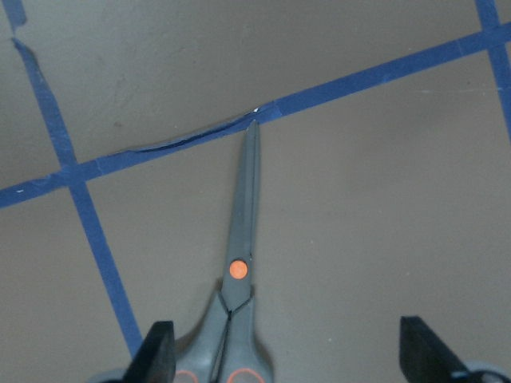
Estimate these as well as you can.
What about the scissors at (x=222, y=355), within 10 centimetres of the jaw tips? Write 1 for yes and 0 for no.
1

